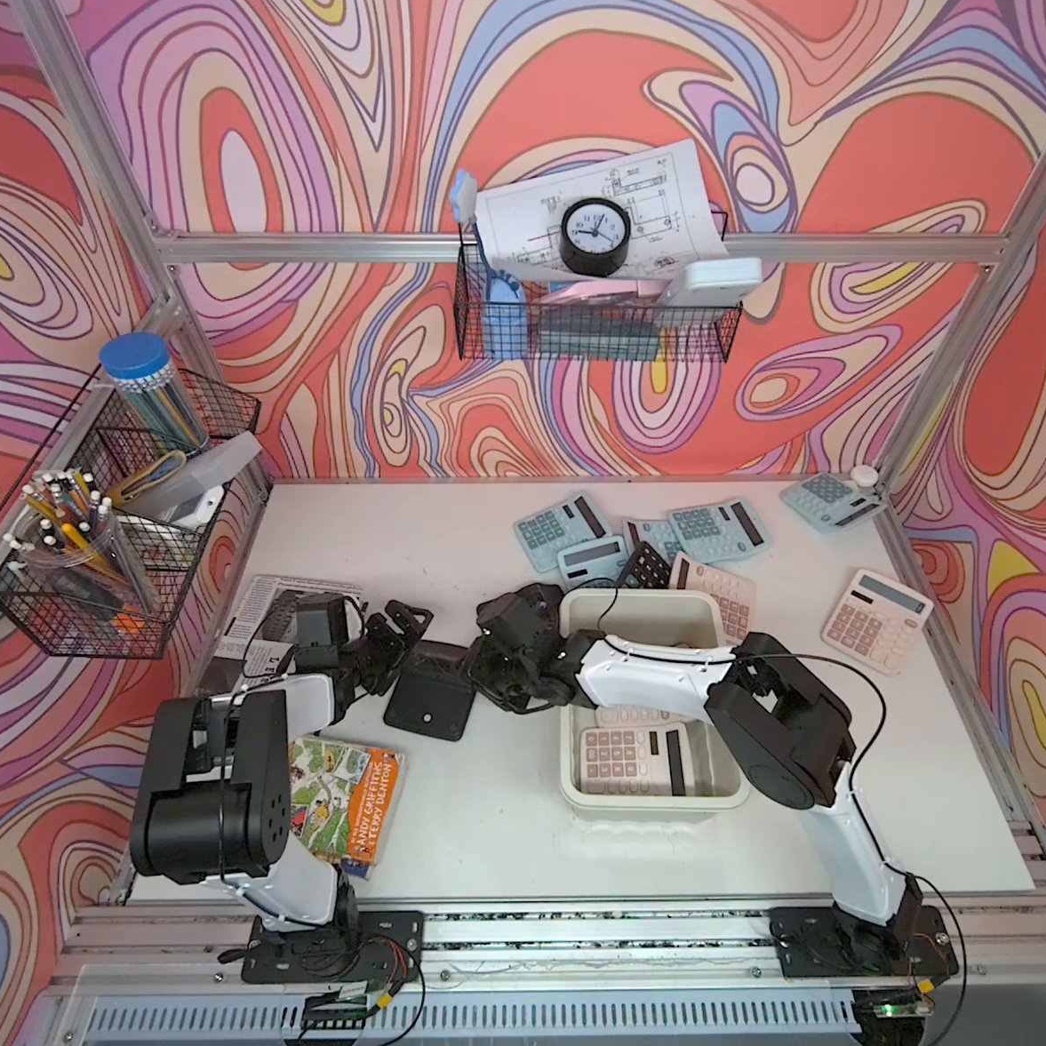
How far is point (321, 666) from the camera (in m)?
0.76
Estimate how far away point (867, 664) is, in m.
0.98
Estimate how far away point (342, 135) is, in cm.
82.3
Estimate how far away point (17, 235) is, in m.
0.69
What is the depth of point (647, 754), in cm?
87.2
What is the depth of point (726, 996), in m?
0.73
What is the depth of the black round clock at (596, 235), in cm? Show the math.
Opposite edges: (561, 235), (631, 235)
Actual size ~ 8.6 cm
Size in the image = 631 - 561 = 70 px
Focal length ~ 650 px
Depth = focal length * actual size / size in the image = 650 * 8.6 / 70 = 79.9 cm
